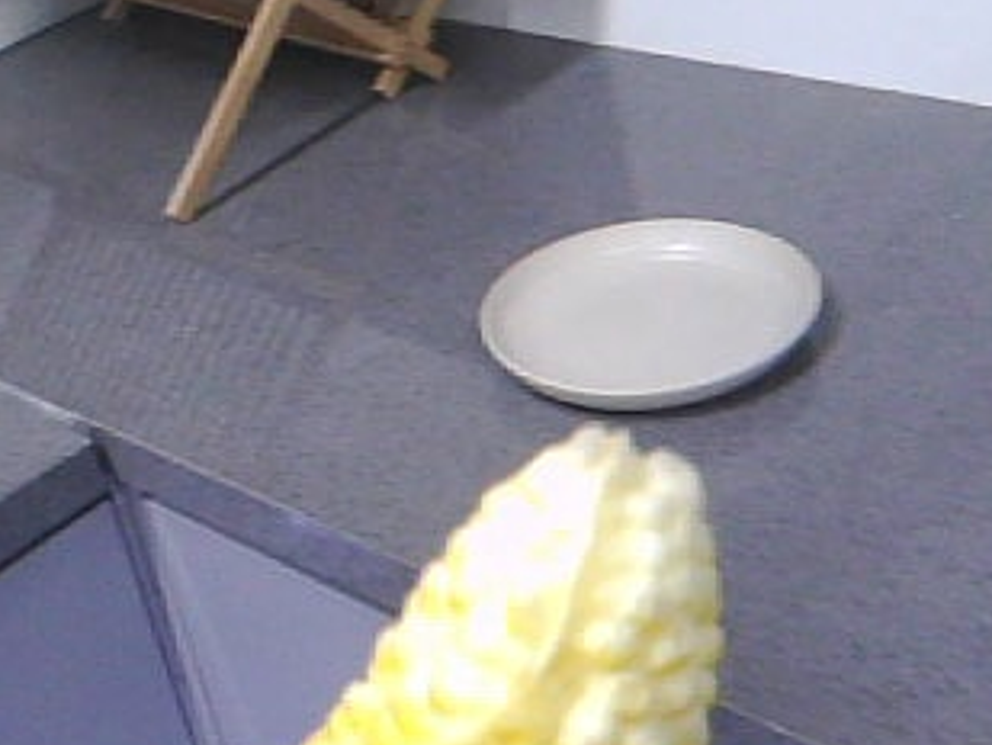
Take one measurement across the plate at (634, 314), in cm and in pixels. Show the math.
Physical size ≈ 19.7 cm
Opposite edges: (483, 314), (817, 314)
Apparent size = 817 − 483 = 334 px
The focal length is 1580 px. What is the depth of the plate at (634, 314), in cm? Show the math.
Depth = focal length × physical size / apparent size = 1580 × 19.7 / 334 = 93.2 cm
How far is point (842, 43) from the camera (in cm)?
119.0
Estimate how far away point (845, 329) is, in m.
0.910
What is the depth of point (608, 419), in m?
0.874
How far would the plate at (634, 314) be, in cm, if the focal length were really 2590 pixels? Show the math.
Depth = focal length × physical size / apparent size = 2590 × 19.7 / 334 = 152.8 cm
